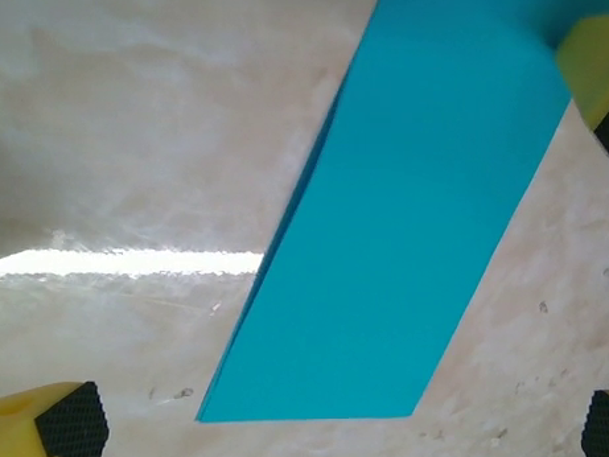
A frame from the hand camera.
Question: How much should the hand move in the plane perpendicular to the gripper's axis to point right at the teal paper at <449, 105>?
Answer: 32 mm right and 34 mm up

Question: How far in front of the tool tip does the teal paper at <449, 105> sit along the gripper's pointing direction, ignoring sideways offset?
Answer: About 91 mm

